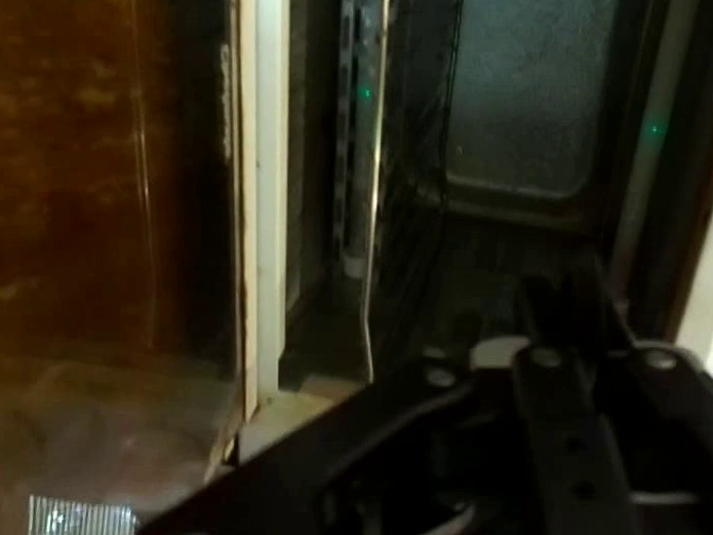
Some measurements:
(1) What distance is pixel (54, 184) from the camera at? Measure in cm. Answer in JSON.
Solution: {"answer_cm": 21}
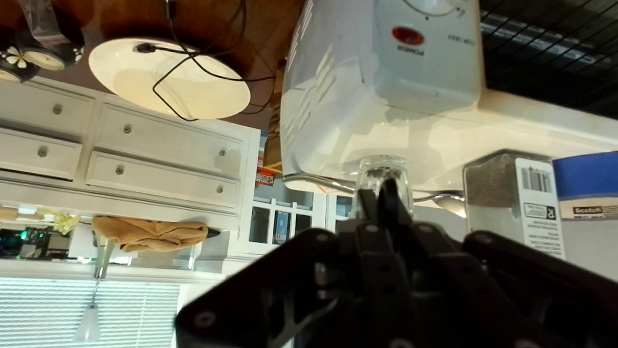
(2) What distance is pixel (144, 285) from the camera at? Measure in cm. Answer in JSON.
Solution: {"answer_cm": 169}
